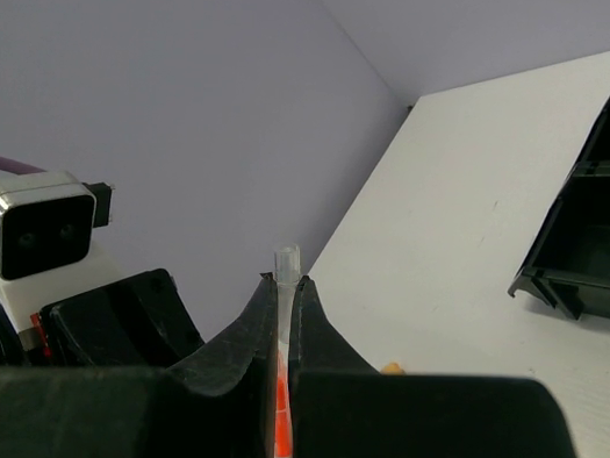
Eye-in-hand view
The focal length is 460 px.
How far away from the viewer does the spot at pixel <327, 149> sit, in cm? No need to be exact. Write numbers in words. Eighty-six centimetres
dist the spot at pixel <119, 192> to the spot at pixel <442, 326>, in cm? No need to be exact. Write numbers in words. Forty-eight centimetres
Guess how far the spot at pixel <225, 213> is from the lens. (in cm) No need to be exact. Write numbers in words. Seventy-six centimetres
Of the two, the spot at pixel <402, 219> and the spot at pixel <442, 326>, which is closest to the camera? The spot at pixel <442, 326>
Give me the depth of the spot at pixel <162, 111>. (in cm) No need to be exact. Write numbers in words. Seventy centimetres
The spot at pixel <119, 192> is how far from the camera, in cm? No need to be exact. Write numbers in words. Sixty-seven centimetres
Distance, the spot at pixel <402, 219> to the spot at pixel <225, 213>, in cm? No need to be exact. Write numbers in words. Twenty-nine centimetres
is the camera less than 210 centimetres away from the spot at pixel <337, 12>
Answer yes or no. Yes
